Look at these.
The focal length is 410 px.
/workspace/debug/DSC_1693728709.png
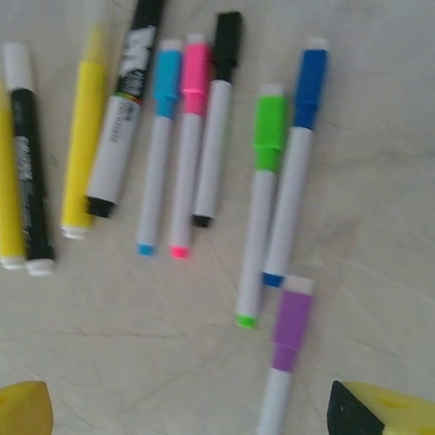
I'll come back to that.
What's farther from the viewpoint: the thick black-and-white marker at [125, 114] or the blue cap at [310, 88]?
The thick black-and-white marker.

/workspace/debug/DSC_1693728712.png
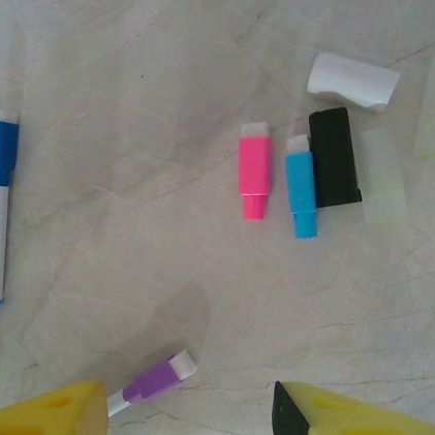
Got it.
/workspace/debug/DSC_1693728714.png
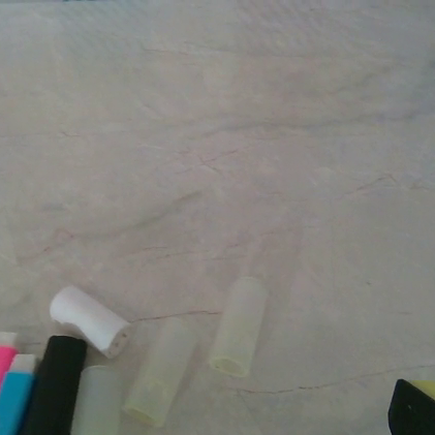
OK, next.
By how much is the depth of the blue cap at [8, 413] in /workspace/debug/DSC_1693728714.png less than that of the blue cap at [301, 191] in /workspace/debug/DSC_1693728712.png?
0.031m.

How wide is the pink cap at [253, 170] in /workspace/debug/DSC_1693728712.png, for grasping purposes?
Approximately 0.013m.

